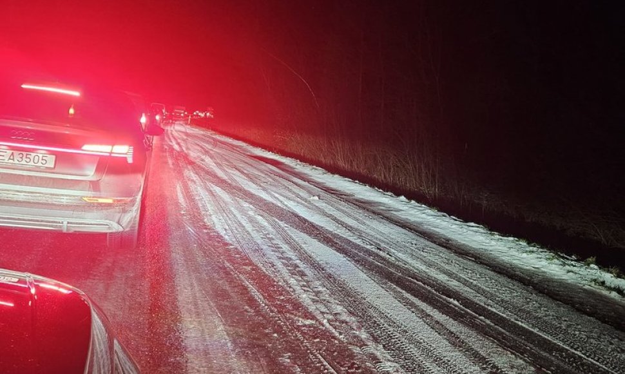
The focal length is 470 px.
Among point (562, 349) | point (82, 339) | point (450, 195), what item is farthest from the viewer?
point (450, 195)

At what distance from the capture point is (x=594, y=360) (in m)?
3.70

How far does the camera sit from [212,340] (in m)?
3.43

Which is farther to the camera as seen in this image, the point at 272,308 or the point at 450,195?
the point at 450,195

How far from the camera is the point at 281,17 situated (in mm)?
28109

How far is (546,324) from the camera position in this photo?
14.3ft

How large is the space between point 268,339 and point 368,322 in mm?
942

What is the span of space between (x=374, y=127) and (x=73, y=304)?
1818 cm

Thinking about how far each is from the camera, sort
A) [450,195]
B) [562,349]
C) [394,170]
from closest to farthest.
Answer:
[562,349] → [450,195] → [394,170]

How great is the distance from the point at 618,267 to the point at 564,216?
350 cm

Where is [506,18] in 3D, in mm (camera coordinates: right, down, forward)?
(5656, -4905, 13672)

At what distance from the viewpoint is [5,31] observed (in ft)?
232

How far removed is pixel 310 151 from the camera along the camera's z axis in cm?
2219

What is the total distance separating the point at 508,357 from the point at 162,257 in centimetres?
365

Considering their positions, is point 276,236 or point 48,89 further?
point 276,236

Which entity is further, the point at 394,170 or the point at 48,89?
the point at 394,170

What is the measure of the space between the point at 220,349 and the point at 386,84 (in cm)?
1737

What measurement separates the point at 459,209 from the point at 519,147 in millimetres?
3222

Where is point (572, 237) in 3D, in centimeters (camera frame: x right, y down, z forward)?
(516, 100, 931)

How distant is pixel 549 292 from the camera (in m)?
5.33

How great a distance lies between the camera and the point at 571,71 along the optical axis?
1169 centimetres

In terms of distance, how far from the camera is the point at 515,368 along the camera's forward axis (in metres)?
3.45

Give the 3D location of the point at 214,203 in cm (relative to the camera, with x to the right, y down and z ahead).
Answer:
(-174, 29, 834)
